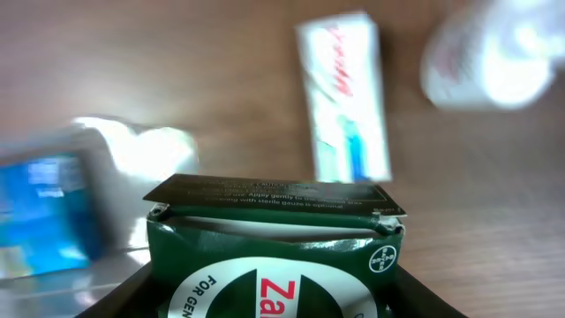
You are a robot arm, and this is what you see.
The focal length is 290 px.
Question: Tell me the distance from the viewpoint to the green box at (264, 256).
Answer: Looks like 0.065 metres.

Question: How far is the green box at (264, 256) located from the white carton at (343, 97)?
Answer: They're about 0.174 metres apart.

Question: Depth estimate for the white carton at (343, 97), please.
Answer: Estimated at 0.217 metres.

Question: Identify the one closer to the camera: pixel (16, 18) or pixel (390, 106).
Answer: I'd say pixel (390, 106).

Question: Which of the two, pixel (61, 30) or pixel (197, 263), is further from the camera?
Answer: I'd go with pixel (61, 30).

